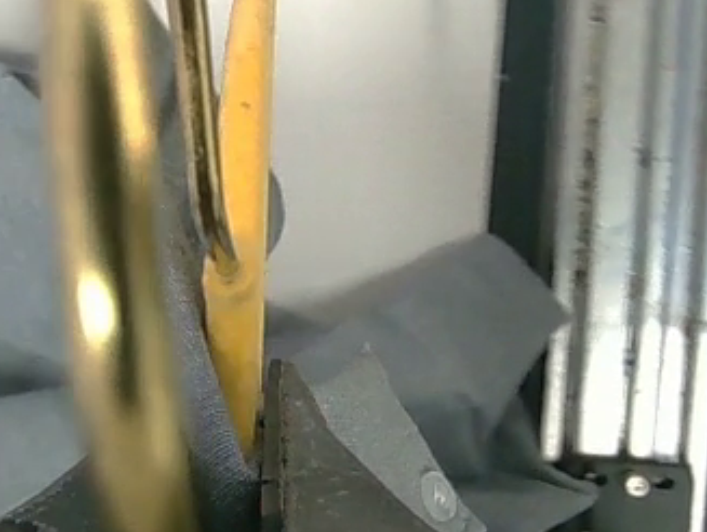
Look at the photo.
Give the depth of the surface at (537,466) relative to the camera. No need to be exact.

439 mm.

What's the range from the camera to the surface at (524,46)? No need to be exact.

455 mm.

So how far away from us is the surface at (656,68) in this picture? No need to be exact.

455 mm.

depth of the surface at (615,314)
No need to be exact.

454 mm.

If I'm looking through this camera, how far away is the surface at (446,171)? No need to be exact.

447 mm.

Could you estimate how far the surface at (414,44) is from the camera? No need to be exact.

445 mm.

